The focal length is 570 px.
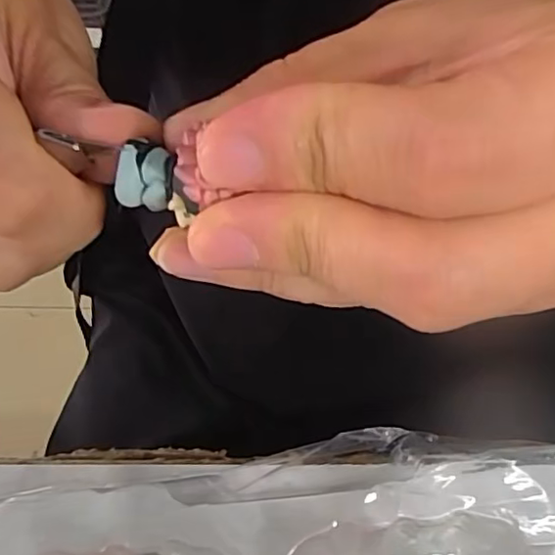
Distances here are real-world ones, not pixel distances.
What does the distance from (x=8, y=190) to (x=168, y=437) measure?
212mm

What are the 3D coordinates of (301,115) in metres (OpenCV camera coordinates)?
(0.004, -0.022, 0.087)

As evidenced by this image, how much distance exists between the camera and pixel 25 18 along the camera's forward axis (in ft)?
0.456

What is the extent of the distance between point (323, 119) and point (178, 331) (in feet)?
0.815

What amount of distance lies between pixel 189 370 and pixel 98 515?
17.6cm

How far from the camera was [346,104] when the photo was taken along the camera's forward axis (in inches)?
3.32

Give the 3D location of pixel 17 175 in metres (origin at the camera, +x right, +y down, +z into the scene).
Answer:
(-0.045, -0.016, 0.112)

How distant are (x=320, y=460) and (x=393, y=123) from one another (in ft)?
0.270

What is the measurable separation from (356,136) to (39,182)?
0.202 ft

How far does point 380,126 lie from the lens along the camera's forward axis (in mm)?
81

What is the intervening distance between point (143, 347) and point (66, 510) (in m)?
0.192

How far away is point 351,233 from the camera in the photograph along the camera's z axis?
87mm

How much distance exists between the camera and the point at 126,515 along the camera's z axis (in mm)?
136

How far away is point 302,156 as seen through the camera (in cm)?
8.8

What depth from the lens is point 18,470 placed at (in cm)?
14.8

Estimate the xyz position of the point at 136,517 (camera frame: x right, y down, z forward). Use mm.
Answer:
(-34, 59, 135)

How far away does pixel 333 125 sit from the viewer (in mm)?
85

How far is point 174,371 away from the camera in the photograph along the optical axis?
1.034 feet
